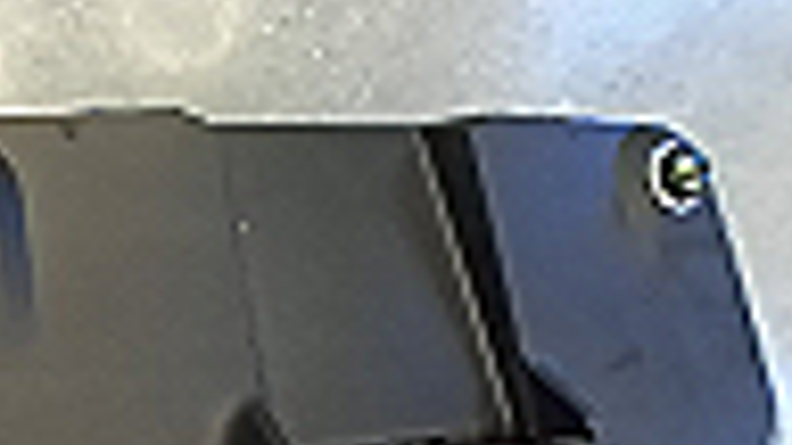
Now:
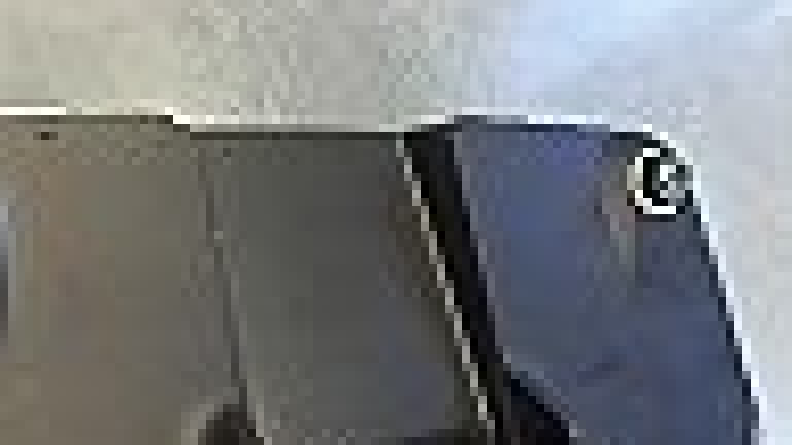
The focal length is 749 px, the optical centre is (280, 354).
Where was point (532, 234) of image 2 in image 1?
[550, 229]
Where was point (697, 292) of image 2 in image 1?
[714, 283]
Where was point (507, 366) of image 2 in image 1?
[523, 357]
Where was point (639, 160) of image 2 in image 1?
[657, 153]
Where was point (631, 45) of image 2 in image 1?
[645, 38]
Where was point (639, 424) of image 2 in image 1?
[657, 418]
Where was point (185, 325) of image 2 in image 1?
[207, 320]
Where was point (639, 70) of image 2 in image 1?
[654, 63]
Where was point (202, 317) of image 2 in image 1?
[223, 312]
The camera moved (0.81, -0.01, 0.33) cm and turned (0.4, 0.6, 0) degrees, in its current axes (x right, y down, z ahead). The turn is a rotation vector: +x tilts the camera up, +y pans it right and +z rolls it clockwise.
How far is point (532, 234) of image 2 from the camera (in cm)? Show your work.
Match in image 1: (550, 229)
Lens distortion: small
With the camera's turn undone = (550, 229) rotated by (-0.4, -0.6, 0) degrees = (541, 235)
Shift in x = 541 − 532 = 9 px, too small to triangulate
Depth ≈ 55.0 cm
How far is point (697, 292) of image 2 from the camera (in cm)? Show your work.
Match in image 1: (714, 283)
Lens distortion: small
With the camera's turn undone = (714, 283) rotated by (-0.4, -0.6, 0) degrees = (703, 289)
Shift in x = 703 − 697 = 6 px, too small to triangulate
Depth ≈ 59.6 cm
